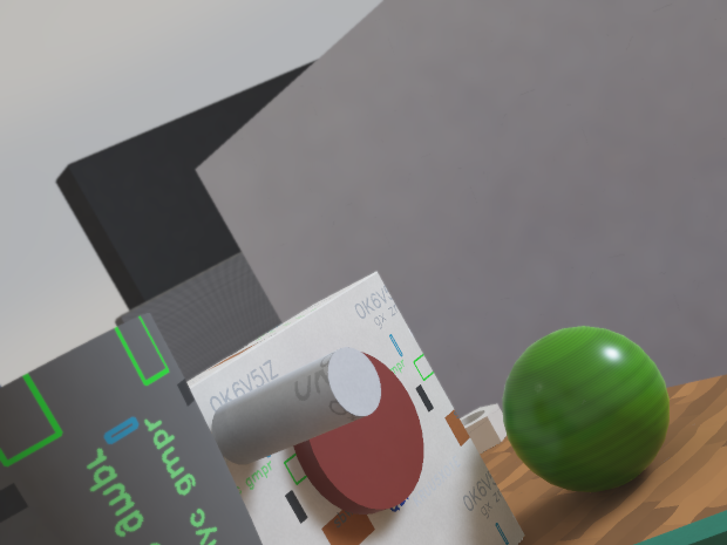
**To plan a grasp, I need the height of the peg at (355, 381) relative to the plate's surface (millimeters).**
45 mm

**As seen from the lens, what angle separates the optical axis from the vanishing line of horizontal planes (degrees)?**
2 deg

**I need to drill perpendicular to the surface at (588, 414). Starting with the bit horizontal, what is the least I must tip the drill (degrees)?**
11 deg

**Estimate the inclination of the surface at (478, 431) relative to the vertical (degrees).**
0 deg

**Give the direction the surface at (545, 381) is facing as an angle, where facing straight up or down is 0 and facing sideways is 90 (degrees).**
50 deg

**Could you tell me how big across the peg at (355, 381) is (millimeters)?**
17 mm

